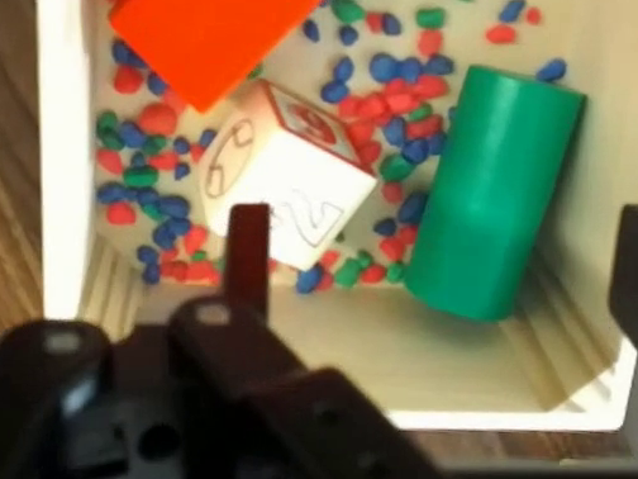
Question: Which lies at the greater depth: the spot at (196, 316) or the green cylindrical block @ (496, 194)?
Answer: the green cylindrical block @ (496, 194)

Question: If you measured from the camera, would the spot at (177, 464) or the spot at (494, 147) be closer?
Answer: the spot at (177, 464)

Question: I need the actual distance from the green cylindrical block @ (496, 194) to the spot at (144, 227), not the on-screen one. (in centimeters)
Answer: about 9.4 cm

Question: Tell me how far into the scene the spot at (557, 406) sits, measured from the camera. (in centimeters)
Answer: about 22.5 cm

